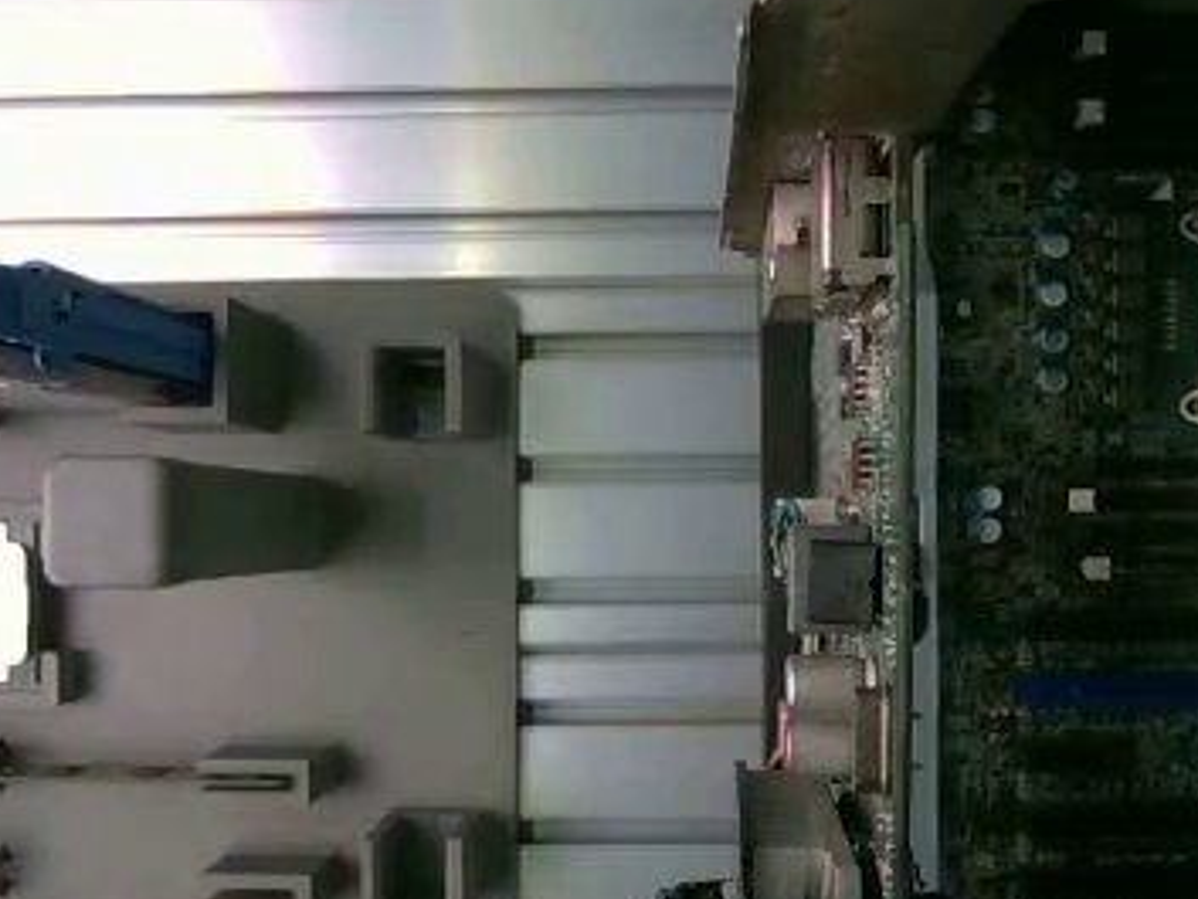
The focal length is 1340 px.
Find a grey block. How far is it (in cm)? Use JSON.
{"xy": [134, 524], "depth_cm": 29.2}
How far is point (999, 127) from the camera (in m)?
0.409
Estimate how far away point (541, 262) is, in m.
0.433
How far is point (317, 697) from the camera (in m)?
0.435
